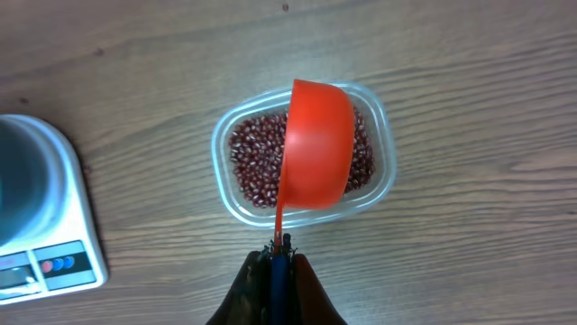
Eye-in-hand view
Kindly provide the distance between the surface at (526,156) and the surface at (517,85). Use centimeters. 7.5 centimeters.
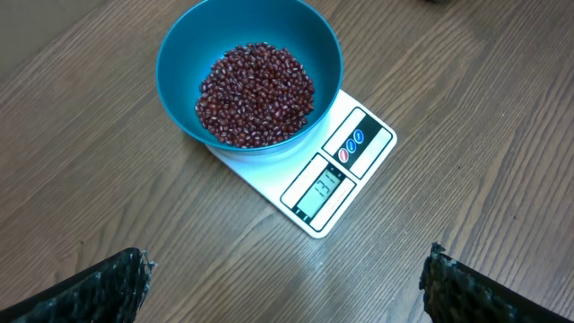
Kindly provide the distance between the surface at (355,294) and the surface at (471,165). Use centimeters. 19.9 centimeters.
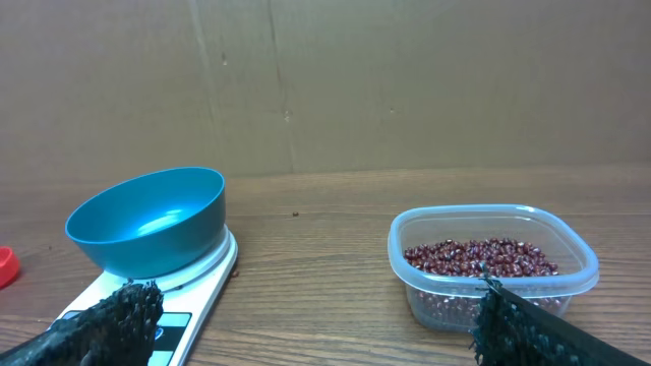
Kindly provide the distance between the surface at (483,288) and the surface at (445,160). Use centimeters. 38.8 centimeters.
